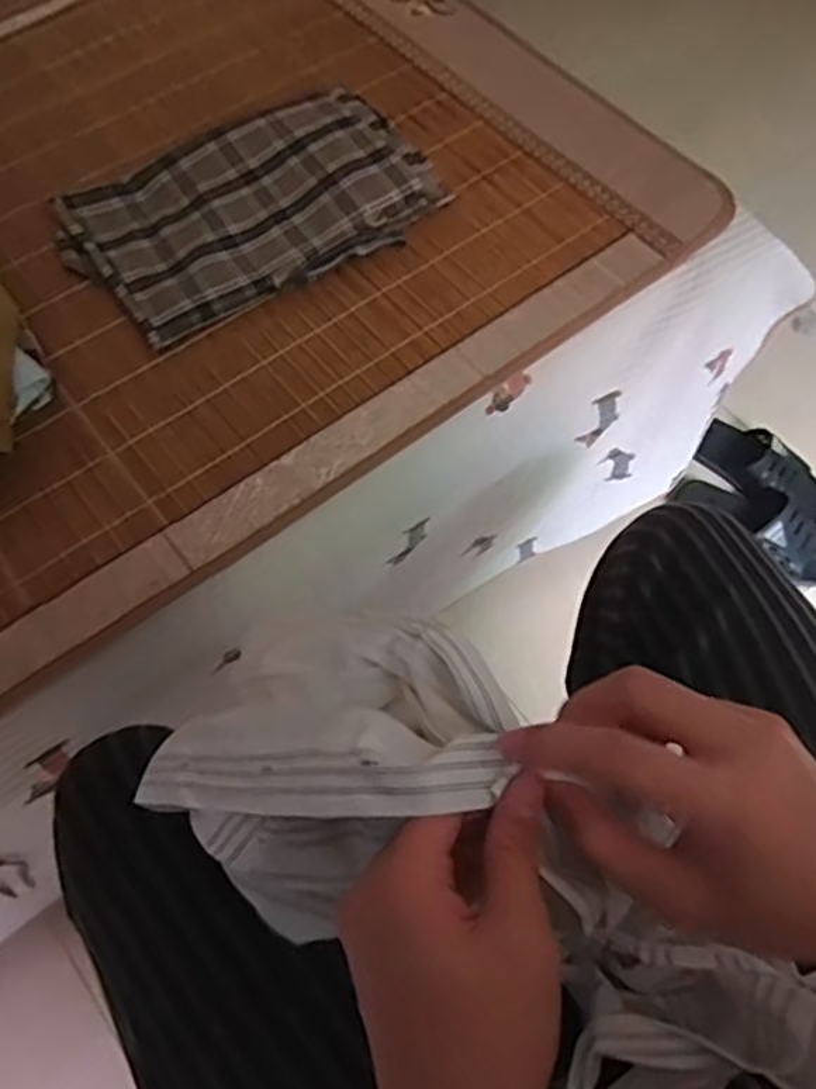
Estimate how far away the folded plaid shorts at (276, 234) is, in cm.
78.0
